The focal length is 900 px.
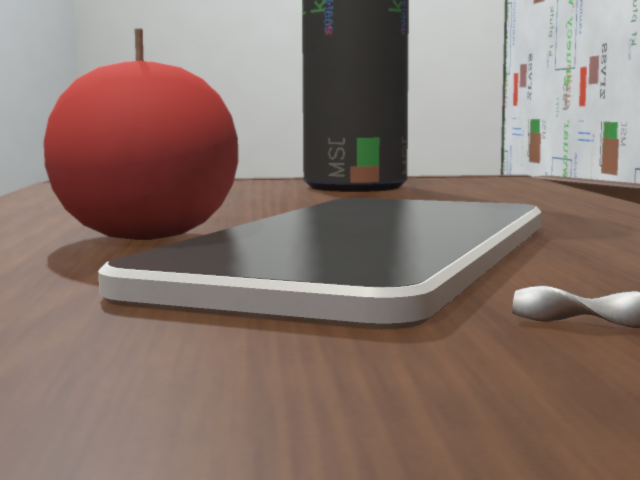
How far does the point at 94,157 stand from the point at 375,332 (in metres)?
0.12

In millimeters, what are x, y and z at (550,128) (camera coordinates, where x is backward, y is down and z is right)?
(-783, -97, 200)

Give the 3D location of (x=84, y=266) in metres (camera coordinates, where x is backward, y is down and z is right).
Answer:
(-0.242, 0.007, -0.063)

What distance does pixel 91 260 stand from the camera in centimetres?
25.1

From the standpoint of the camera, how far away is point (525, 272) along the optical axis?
0.23 m

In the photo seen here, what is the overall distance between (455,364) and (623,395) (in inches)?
1.09

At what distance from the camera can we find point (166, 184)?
26.3 cm

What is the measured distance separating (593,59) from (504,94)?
0.19 m

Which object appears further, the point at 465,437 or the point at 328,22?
the point at 328,22

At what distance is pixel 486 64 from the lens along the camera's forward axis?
315.5 centimetres

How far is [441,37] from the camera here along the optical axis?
3214 mm

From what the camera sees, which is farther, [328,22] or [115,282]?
[328,22]

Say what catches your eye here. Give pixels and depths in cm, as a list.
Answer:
- phone (328,263): 19.7 cm

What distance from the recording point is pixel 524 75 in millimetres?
836

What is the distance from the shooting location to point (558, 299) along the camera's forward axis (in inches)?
6.88

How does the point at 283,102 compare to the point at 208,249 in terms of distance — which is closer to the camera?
the point at 208,249

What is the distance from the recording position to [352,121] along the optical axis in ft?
1.42

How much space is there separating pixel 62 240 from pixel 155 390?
16.4 cm
